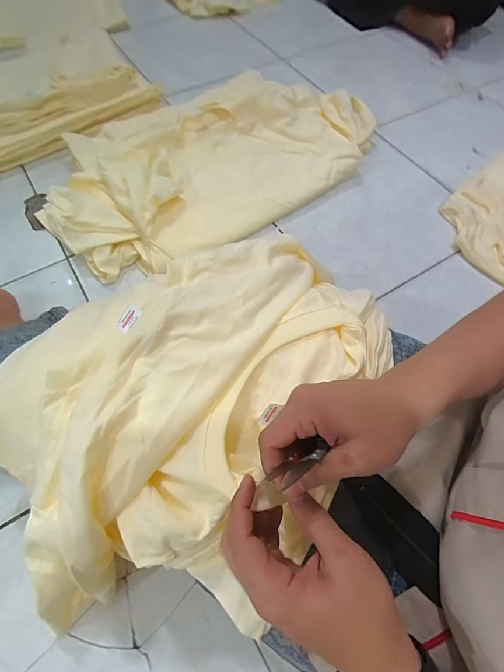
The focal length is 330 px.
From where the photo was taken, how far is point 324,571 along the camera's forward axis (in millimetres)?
215

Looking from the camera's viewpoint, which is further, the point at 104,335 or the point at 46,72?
the point at 46,72

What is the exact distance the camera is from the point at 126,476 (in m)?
0.302

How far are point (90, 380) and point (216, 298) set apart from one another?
14.5 centimetres

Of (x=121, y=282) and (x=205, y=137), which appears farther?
(x=205, y=137)

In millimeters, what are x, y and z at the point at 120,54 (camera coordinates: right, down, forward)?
(-363, -778, 914)

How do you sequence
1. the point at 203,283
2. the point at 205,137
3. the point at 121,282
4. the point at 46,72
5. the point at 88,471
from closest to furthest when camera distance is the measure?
1. the point at 88,471
2. the point at 203,283
3. the point at 121,282
4. the point at 205,137
5. the point at 46,72

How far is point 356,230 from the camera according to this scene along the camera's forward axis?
70.3cm

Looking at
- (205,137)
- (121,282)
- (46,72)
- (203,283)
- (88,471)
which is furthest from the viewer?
(46,72)

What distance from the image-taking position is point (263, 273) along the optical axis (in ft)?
1.195

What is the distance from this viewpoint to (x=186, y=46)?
107.8 cm

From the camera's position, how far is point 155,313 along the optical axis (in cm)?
31.8

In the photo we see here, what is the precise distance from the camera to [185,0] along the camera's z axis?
109.2 cm

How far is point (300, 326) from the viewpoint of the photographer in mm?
335

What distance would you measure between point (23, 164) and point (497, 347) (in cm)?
94.6

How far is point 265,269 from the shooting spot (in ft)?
1.209

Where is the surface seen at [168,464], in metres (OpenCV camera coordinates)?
(-0.078, 0.120, 0.309)

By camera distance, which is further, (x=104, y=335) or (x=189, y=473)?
(x=104, y=335)

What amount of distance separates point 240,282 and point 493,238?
2.023 feet

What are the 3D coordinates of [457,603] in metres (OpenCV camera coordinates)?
(0.148, 0.193, 0.239)

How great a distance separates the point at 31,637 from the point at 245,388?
418mm

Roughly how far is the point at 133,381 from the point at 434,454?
11.44 inches

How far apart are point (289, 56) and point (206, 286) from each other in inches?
57.36
